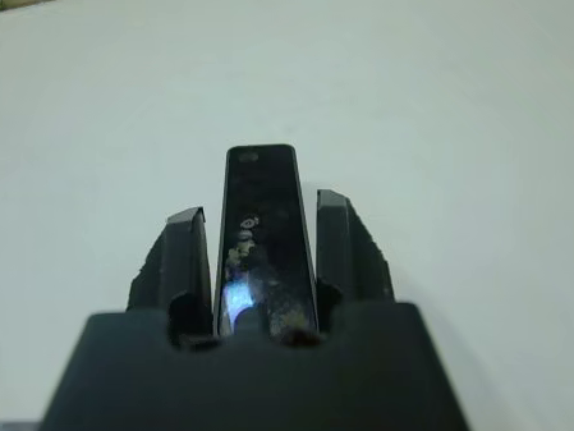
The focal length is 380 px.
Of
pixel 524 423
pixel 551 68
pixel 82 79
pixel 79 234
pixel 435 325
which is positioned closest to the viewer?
pixel 524 423

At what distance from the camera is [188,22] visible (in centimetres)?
34.7

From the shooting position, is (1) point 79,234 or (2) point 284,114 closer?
(1) point 79,234

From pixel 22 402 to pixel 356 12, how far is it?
0.346m

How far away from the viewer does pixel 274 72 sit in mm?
255

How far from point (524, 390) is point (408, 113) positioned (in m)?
0.143

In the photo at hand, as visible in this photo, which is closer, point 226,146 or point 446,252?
point 446,252

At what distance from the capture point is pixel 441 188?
0.161m

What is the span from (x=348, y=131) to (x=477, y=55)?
0.116 metres

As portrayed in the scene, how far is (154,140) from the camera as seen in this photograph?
0.204 metres

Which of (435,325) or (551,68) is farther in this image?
(551,68)

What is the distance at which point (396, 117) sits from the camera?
203 millimetres

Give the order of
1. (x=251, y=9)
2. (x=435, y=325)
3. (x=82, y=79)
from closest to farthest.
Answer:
(x=435, y=325) → (x=82, y=79) → (x=251, y=9)

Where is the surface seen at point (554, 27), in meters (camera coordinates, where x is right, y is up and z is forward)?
(0.182, 0.128, 0.271)

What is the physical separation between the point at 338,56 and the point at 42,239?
213mm

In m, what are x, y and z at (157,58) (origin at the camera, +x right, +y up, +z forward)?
(-0.100, 0.122, 0.291)

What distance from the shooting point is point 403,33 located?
28.5 cm

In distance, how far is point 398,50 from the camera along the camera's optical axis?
0.264 metres

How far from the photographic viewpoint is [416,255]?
0.447 ft

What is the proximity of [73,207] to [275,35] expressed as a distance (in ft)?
0.710

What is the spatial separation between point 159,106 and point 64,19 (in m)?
0.261

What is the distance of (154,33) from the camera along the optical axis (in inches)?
13.13

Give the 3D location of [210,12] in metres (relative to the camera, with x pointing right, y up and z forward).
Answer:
(-0.073, 0.194, 0.362)
